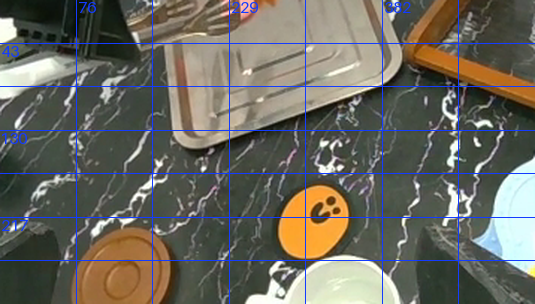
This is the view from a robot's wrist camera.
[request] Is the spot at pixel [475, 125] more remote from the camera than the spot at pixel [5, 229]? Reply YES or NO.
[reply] NO.
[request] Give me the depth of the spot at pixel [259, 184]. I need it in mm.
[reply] That's 653 millimetres.
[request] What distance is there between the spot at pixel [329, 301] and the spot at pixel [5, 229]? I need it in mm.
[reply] About 423 millimetres apart.
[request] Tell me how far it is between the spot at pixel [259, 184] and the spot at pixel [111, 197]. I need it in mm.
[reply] About 173 millimetres.
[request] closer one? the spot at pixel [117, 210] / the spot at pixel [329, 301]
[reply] That's the spot at pixel [329, 301].
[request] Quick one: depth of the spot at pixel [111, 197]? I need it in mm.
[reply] Roughly 710 millimetres from the viewpoint.
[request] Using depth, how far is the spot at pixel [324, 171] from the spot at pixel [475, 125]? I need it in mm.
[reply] Around 148 millimetres.
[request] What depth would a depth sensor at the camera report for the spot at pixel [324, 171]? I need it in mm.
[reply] Estimated at 635 millimetres.
